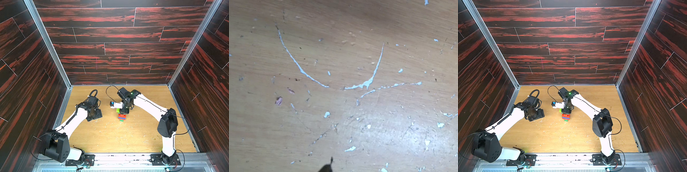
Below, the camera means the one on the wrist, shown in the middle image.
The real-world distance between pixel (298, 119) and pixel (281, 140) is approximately 2.8 centimetres.
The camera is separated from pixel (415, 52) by 17.5 centimetres.
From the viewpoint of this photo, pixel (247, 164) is 22.6 centimetres away.
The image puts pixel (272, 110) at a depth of 20.7 centimetres.
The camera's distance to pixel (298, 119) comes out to 20.8 centimetres.
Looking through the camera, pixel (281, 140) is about 21.6 centimetres away.
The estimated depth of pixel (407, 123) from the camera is 19.8 centimetres.
